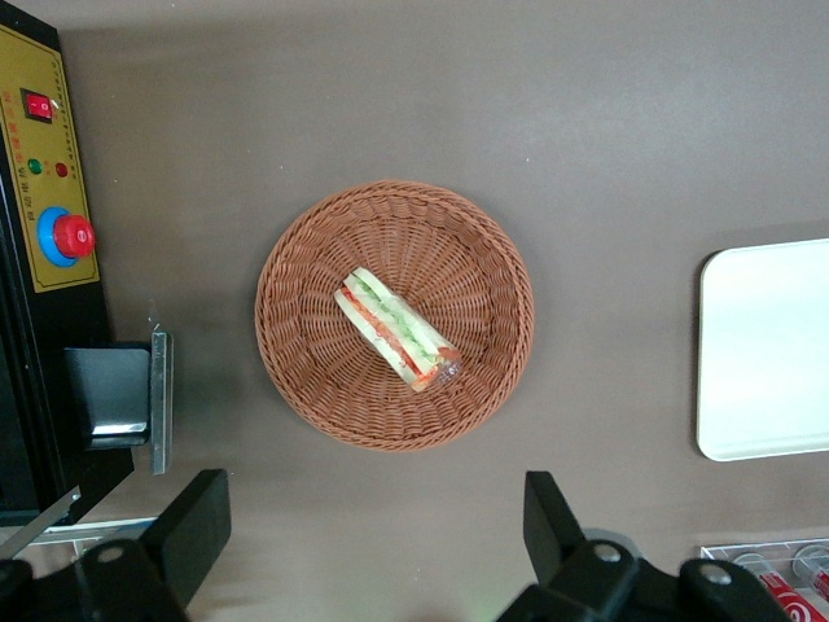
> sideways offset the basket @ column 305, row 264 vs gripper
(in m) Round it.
0.11 meters to the left
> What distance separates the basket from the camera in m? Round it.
0.55 meters
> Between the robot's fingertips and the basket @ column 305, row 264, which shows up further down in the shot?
the robot's fingertips
